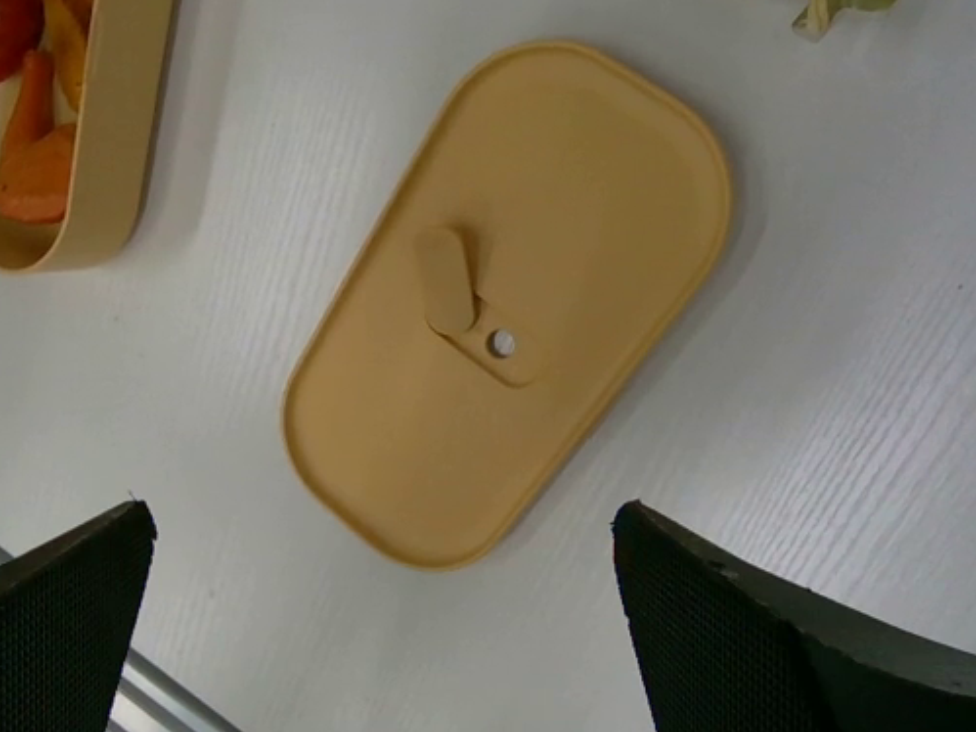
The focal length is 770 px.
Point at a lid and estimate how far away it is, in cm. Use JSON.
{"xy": [550, 229], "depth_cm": 25.0}
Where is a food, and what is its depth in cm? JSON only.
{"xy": [2, 20], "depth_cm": 30.9}
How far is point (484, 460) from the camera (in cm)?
27.6
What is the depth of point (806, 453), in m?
0.23
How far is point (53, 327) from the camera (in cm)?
36.5
